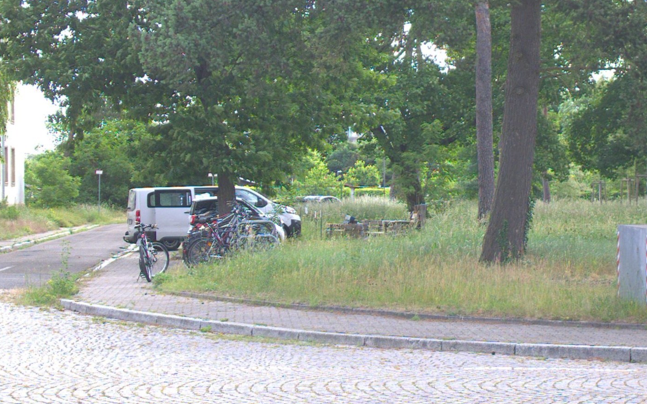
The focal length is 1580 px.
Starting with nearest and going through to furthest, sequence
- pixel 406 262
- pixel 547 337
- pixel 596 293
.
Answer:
pixel 547 337 → pixel 596 293 → pixel 406 262

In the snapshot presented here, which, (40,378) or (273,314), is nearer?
(40,378)

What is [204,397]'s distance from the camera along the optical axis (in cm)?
1163

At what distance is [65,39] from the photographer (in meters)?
36.4

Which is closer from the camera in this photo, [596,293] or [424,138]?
[596,293]

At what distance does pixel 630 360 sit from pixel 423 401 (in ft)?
14.8

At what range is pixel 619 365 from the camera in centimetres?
1508

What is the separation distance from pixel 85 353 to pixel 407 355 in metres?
3.19

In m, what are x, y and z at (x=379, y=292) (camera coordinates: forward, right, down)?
(20.35, 0.72, 1.16)

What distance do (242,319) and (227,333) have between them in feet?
2.26

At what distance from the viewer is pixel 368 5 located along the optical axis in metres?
20.6

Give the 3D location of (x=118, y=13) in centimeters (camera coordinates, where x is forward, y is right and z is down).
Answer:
(3564, -462, -422)

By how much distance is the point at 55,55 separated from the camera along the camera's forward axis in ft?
124

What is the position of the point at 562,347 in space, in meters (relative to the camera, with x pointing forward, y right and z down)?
(15.76, 2.38, 1.44)

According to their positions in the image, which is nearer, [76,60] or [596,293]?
[596,293]

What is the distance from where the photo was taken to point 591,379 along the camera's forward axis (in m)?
13.0

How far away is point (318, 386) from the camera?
12.3 meters

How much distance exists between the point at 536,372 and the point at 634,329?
3.79m

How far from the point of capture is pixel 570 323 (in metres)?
17.5

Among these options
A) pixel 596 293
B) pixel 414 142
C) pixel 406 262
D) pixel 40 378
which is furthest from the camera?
pixel 414 142

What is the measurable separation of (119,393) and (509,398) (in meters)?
2.98

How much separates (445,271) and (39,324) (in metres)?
6.39

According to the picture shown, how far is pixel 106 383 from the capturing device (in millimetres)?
12674
